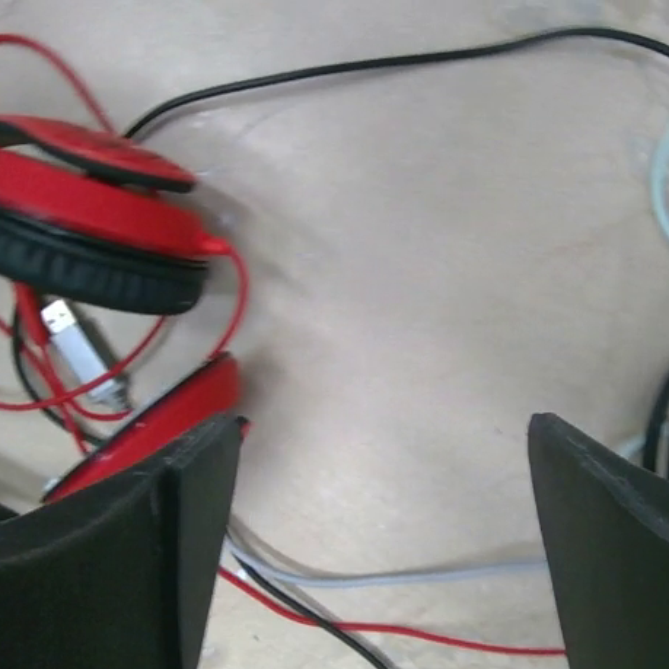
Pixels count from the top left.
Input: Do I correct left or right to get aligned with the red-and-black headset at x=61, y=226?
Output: Left, judging by the image.
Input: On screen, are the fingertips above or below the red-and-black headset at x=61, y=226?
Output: The fingertips appear below the red-and-black headset at x=61, y=226 in the photo.
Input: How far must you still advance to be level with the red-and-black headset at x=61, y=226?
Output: Looks like 3.2 inches.
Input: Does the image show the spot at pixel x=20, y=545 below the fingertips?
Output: Yes.
